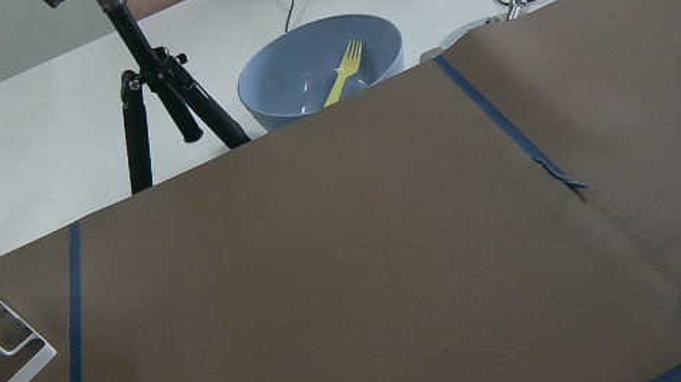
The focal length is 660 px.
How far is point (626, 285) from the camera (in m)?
0.428
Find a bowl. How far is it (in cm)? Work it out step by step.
Position in the image: (285, 81)
Endpoints: (241, 98), (396, 29)
Size in pixels = √((396 − 241)² + (98 − 29)²) = 170 px
Actual size ≈ 19.5 cm
Distance from the camera = focal length × actual size / size in pixels = 660 × 19.5 / 170 = 75.7 cm
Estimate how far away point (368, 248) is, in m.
0.517
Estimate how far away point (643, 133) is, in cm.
51.7
